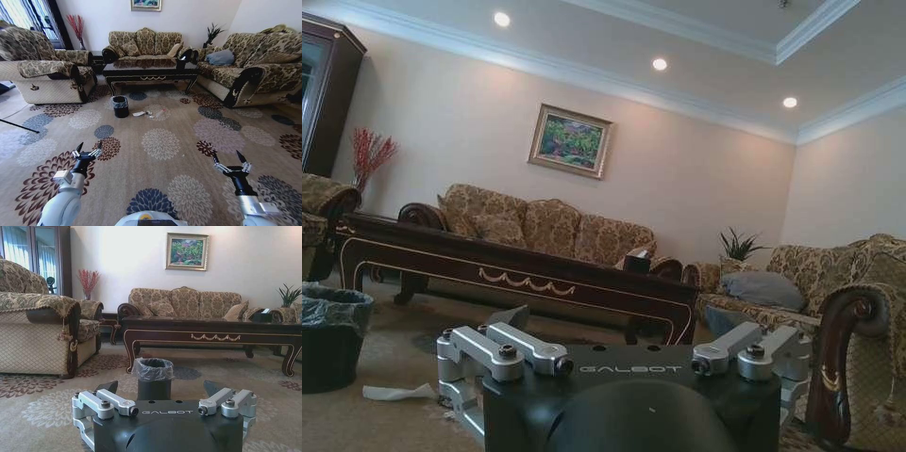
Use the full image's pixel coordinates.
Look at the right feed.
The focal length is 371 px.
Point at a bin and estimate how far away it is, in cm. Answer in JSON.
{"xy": [331, 334], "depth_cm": 105.4}
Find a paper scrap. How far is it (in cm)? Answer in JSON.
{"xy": [397, 392], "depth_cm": 110.3}
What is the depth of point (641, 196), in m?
4.03
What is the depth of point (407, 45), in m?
3.73
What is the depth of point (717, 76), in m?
3.63
